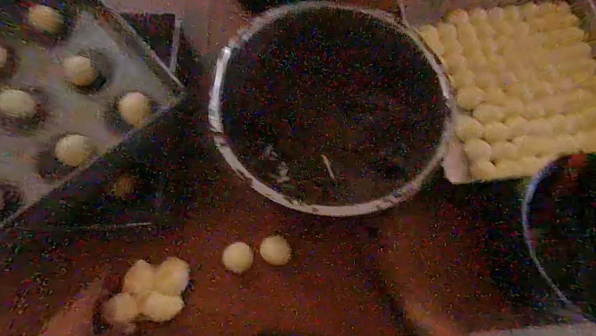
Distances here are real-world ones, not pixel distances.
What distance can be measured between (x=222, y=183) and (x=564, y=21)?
700 mm

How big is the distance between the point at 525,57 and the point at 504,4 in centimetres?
11.5

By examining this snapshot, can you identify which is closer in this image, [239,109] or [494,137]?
[239,109]

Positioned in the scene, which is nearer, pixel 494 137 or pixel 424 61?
pixel 424 61

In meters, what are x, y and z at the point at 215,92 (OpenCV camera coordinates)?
(-0.127, -0.115, 0.473)

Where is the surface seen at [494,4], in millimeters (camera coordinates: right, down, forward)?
(397, -330, 618)

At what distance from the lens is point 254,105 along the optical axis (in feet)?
1.73

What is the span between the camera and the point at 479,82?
2.026 ft

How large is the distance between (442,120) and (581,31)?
0.35 metres

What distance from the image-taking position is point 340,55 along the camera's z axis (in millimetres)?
533

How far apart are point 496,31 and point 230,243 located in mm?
675

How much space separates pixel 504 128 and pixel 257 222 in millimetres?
488

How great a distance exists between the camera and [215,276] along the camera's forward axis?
49.8cm

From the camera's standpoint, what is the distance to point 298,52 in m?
0.53

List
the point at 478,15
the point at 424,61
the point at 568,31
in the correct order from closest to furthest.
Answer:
the point at 424,61 → the point at 568,31 → the point at 478,15

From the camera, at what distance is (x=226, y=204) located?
0.52m

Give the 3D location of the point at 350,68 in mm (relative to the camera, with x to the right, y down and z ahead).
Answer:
(91, -173, 536)

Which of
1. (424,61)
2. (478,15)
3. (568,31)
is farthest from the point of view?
(478,15)

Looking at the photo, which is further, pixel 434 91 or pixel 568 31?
pixel 568 31

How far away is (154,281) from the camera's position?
1.552 feet

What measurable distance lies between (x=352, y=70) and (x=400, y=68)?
0.08m

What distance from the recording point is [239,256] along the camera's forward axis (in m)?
0.51

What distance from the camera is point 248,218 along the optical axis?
51.7 centimetres
